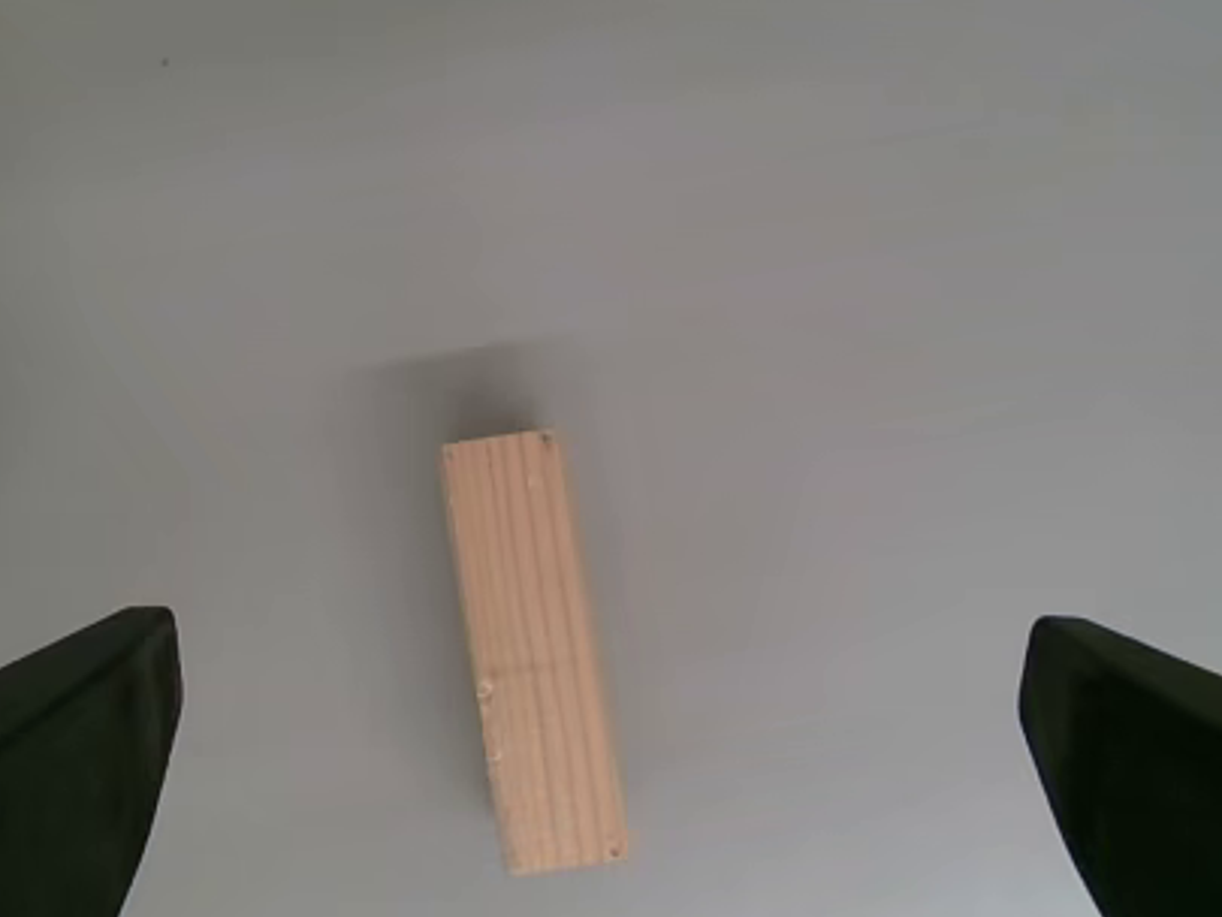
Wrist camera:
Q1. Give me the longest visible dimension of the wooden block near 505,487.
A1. 12.2 centimeters

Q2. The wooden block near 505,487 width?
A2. 3.5 centimeters

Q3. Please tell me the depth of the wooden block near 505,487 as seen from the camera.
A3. 33.2 centimeters

